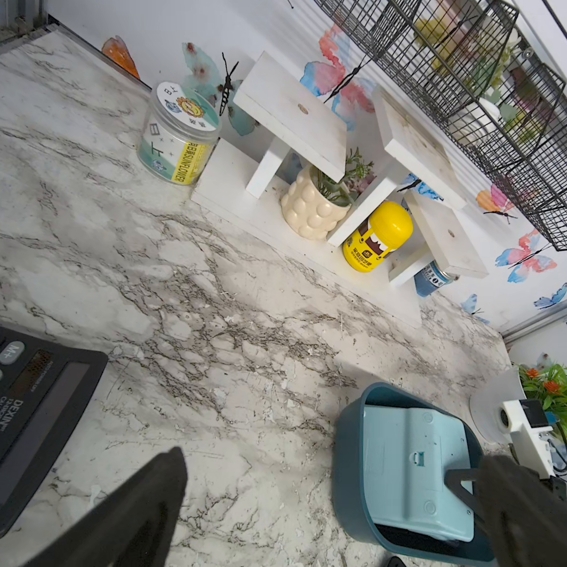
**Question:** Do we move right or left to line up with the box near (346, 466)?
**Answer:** Right, no doubt.

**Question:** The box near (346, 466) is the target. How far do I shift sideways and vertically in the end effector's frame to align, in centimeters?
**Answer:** It's 1.8 centimeters to the right and 23.8 centimeters down.

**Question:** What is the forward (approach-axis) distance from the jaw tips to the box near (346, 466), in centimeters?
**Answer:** It's 17.1 centimeters.

